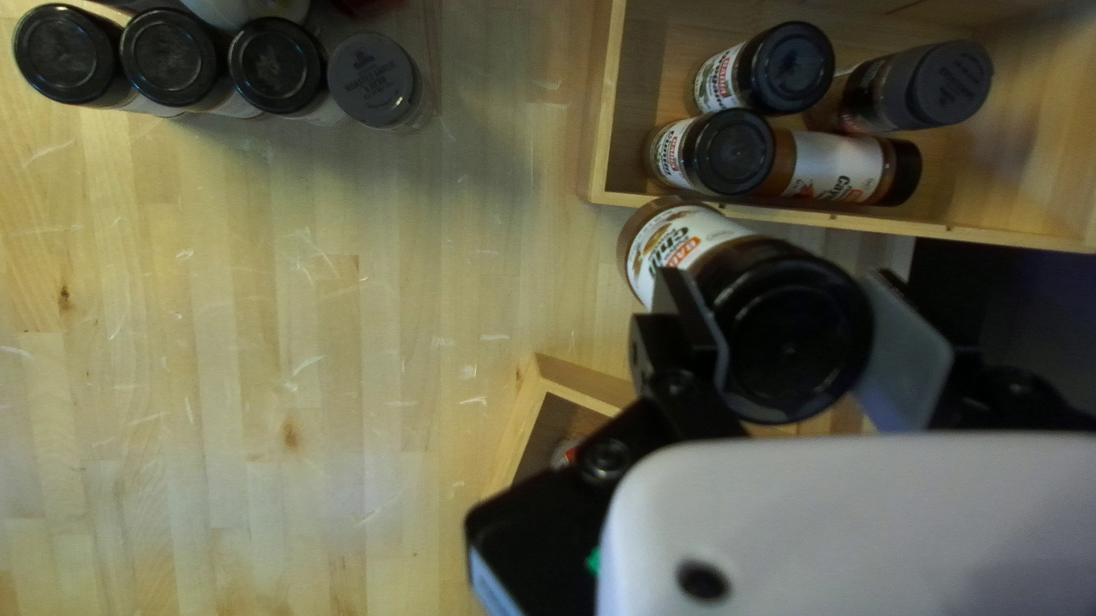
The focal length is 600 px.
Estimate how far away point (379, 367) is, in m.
0.435
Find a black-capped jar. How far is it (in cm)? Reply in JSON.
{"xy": [275, 54], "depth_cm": 28.3}
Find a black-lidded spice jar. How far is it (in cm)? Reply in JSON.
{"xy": [721, 154], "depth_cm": 30.7}
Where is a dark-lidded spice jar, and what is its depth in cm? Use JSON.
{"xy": [919, 88], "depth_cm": 30.4}
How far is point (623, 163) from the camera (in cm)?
40.9
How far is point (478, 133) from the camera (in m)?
0.405
